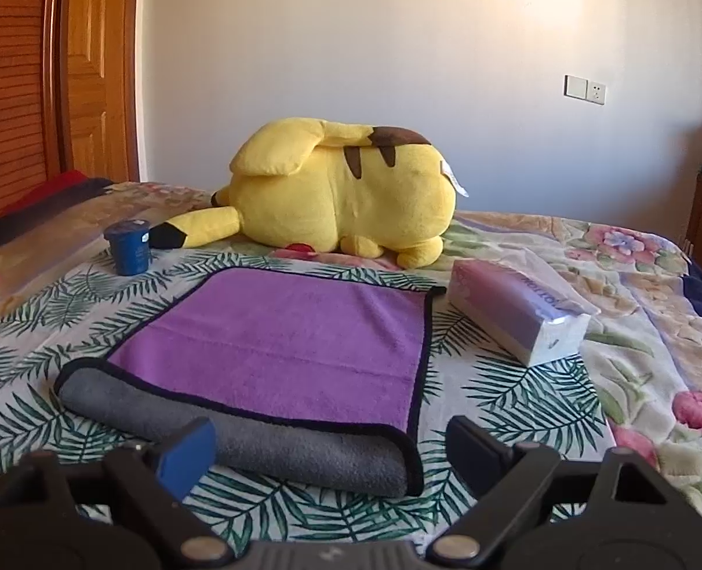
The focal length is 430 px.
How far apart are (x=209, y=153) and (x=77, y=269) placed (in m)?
1.418

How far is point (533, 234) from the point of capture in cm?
86.5

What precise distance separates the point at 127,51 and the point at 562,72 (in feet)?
6.042

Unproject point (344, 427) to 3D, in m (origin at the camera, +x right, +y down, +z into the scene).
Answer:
(-0.004, 0.099, 0.289)

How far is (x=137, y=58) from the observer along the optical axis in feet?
5.372

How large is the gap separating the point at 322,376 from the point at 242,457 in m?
0.117

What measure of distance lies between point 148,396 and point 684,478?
0.476 meters

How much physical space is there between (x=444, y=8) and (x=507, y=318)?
1.461 meters

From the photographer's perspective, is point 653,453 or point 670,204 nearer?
point 653,453

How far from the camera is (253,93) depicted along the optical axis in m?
1.657

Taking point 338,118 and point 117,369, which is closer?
point 117,369

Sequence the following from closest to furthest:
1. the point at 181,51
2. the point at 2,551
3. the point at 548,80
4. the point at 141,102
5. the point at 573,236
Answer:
1. the point at 2,551
2. the point at 573,236
3. the point at 548,80
4. the point at 181,51
5. the point at 141,102

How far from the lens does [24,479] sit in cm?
6.3

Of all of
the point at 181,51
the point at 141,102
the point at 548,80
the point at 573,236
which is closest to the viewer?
the point at 573,236

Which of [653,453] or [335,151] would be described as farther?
[335,151]

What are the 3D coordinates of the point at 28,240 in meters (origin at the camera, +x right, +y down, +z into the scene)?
(-0.590, -0.098, 0.626)

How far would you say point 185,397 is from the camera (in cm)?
31.1

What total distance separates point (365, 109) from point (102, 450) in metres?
1.586

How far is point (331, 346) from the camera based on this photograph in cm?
40.7

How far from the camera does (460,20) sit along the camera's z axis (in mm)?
1375

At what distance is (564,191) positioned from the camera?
1.535 meters

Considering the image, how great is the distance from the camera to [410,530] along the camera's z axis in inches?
8.87

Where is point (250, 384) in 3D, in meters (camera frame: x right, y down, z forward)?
(-0.084, 0.083, 0.346)
